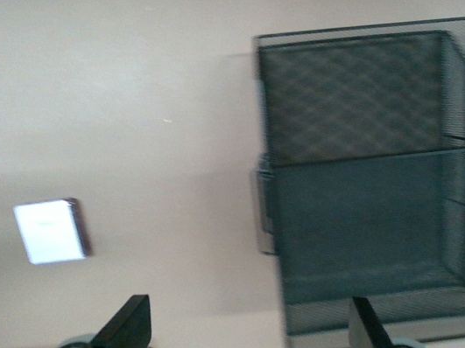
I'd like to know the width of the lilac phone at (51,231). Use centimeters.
8.4
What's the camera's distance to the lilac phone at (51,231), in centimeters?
46.0
